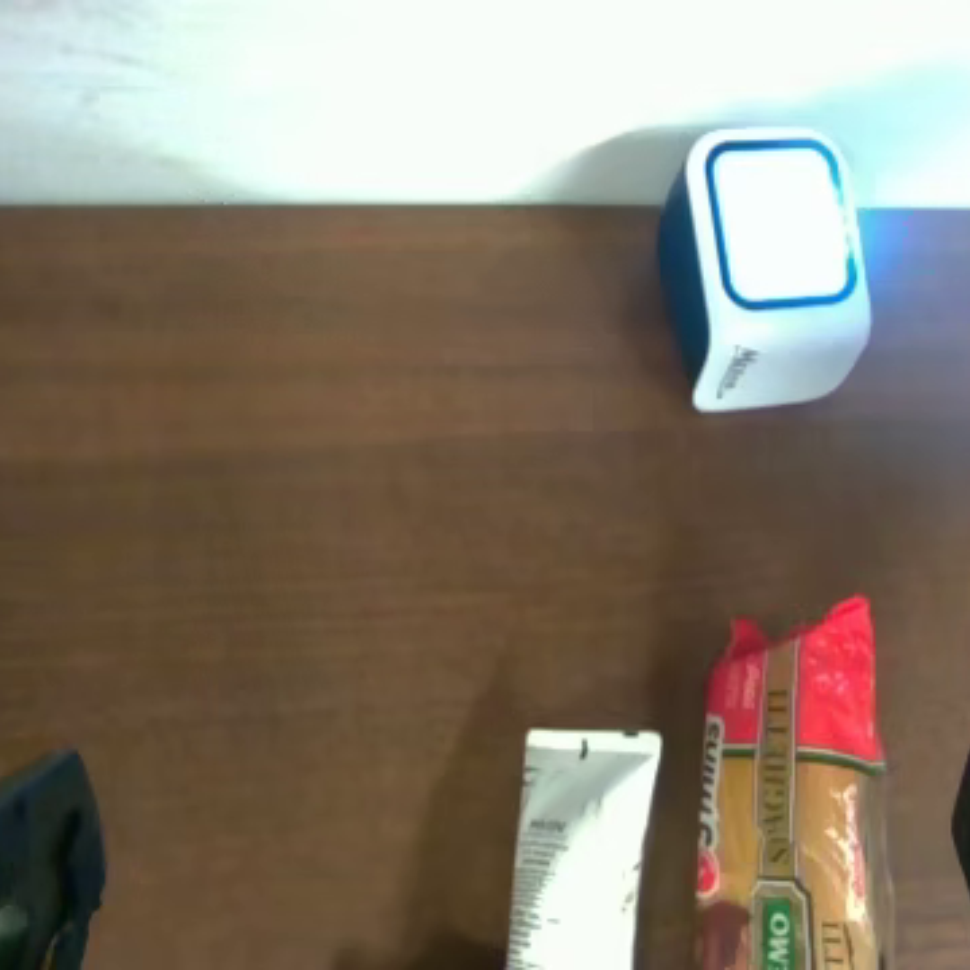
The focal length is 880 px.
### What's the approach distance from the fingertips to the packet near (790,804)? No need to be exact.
186 mm

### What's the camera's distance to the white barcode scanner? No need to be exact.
441 mm

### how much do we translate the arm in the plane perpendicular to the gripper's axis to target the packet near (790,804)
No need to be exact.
right: 102 mm, down: 194 mm

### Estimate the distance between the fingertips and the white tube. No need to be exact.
257 mm

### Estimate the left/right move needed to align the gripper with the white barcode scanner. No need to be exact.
right: 113 mm

